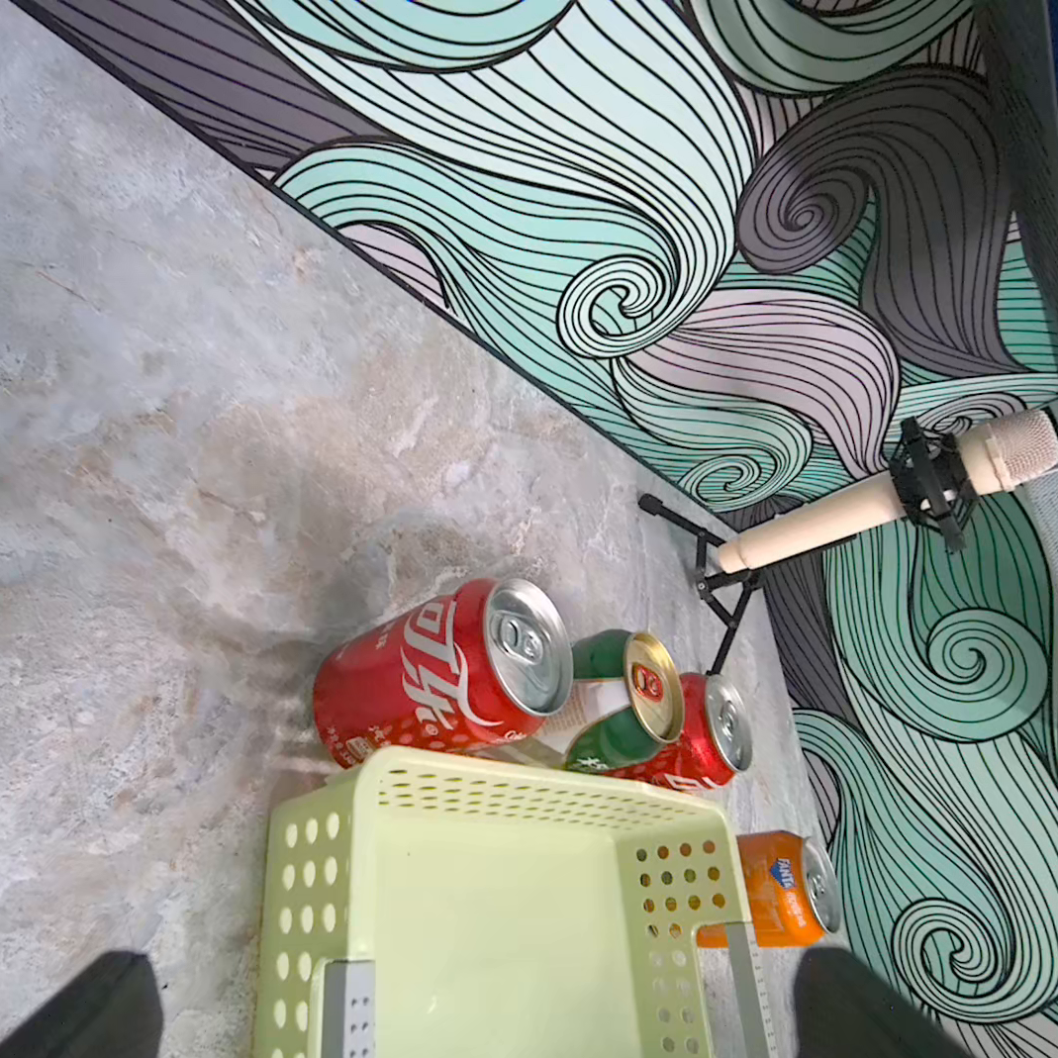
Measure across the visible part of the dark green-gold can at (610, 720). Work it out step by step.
Real size ~ 7.4 cm
Edges: (584, 771), (654, 636)
Size in pixels = sqrt((654 - 584)**2 + (771 - 636)**2) = 152 px
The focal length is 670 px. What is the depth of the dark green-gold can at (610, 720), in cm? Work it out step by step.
Depth = focal length * real size / size in pixels = 670 * 7.4 / 152 = 32.6 cm
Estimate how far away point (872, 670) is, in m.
0.825
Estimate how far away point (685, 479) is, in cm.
81.6
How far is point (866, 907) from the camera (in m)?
0.783
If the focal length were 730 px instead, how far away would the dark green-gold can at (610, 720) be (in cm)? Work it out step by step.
Depth = focal length * real size / size in pixels = 730 * 7.4 / 152 = 35.5 cm
